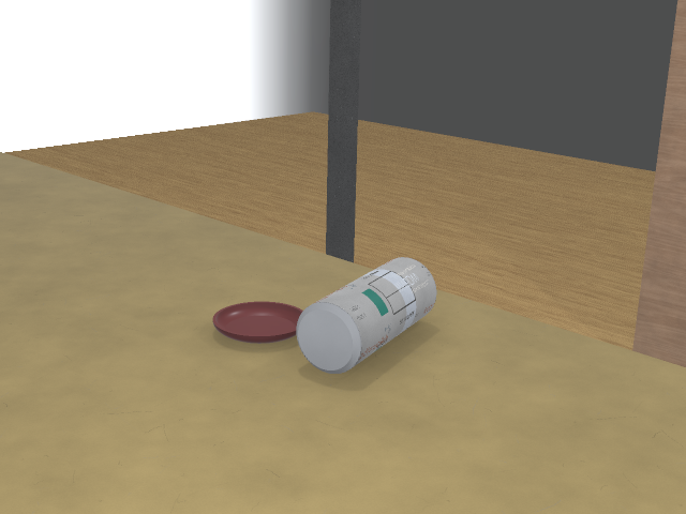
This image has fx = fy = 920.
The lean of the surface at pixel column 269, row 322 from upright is 90°.
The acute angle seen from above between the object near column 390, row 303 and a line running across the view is 60°.
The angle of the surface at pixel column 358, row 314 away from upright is 46°.
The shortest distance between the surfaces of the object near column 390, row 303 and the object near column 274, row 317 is 22 mm.
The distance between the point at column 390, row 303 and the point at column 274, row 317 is 117 mm.
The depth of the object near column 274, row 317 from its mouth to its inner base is 9 mm.
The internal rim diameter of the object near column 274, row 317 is 70 mm.
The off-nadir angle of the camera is 72°.
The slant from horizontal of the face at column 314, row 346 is 90°.
